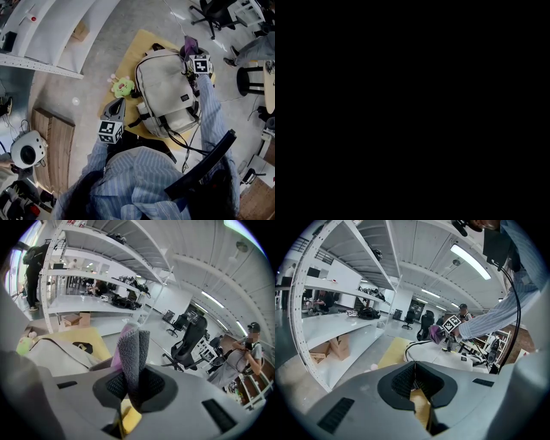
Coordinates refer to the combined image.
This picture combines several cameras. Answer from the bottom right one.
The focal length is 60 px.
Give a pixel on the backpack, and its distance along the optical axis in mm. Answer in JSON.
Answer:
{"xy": [446, 357], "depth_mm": 300}

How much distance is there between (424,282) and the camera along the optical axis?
315.2 centimetres

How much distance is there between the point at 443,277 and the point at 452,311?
10.496ft

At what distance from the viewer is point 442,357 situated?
282mm

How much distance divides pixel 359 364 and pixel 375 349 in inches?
20.69

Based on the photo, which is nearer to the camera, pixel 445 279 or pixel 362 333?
pixel 362 333

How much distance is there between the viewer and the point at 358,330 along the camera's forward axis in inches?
52.61

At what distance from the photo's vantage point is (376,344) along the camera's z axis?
140.5 centimetres

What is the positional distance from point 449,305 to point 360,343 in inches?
223.53

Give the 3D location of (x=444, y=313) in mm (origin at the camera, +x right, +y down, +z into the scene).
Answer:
(2474, -1299, 4897)

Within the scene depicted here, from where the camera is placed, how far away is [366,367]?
0.778 m

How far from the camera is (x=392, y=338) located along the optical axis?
204.6 centimetres

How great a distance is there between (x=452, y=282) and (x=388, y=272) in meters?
2.598

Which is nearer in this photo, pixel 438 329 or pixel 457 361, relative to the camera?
pixel 457 361

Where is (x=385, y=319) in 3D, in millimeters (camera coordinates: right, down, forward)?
(-778, -302, 1704)

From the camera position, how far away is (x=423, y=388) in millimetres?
77

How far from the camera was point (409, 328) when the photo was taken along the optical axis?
3905 millimetres

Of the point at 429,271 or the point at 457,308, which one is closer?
the point at 429,271
